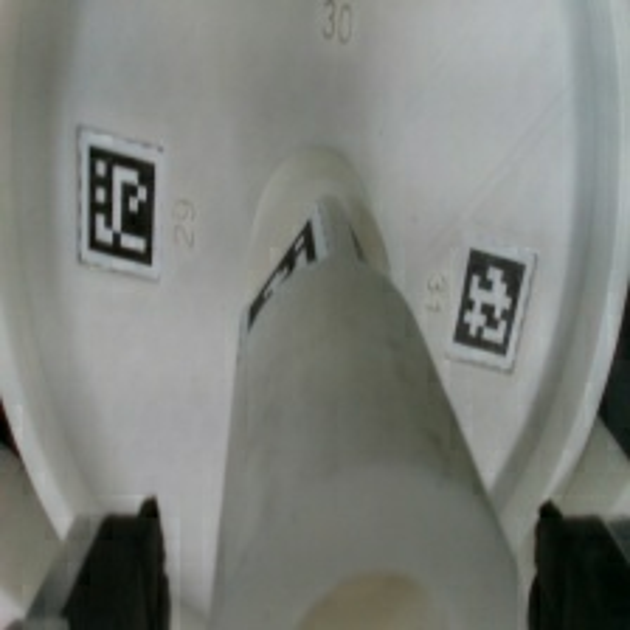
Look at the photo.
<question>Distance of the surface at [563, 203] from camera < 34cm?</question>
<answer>Yep</answer>
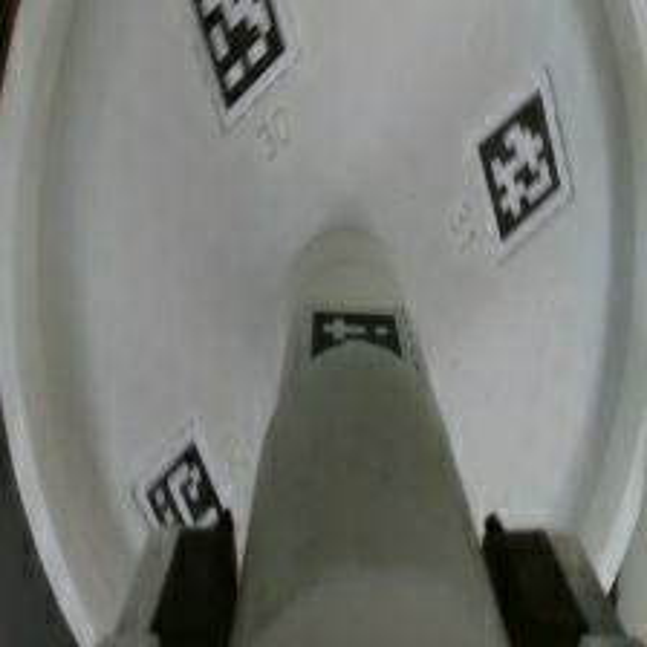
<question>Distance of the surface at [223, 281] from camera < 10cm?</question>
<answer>Nope</answer>
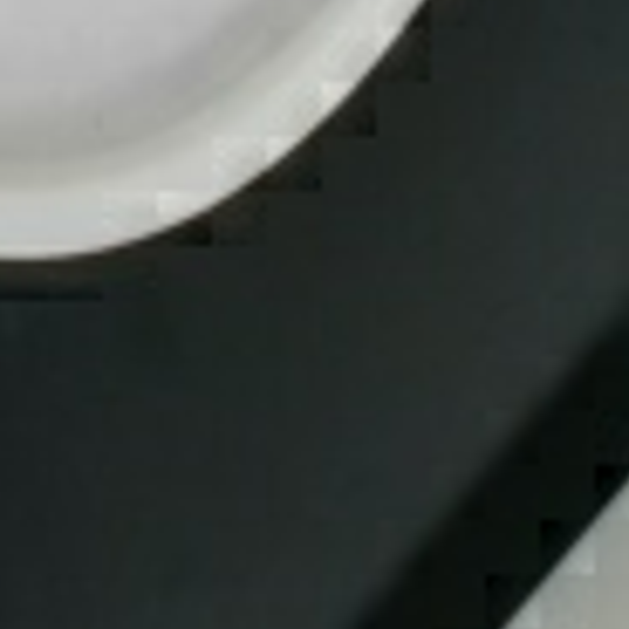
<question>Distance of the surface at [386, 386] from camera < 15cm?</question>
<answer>Nope</answer>
